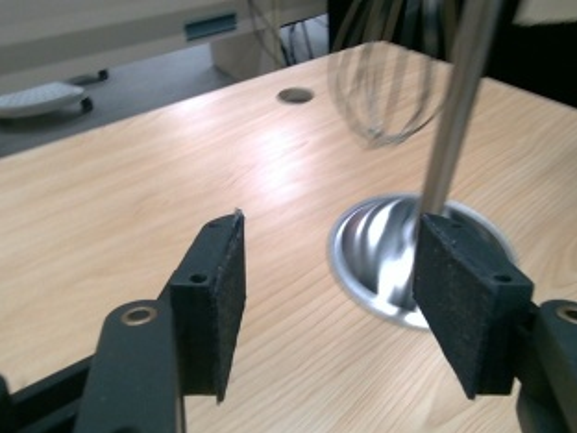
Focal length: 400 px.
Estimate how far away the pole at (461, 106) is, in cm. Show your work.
True span ~ 1.7 cm
Endpoints: (444, 102), (472, 110)
Apparent span = sqrt((472 - 444)**2 + (110 - 102)**2) = 29 px
Distance = focal length * true span / apparent span = 400 * 1.7 / 29 = 23.4 cm
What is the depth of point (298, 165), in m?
0.42
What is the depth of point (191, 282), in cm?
7.2
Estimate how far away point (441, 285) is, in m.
0.09
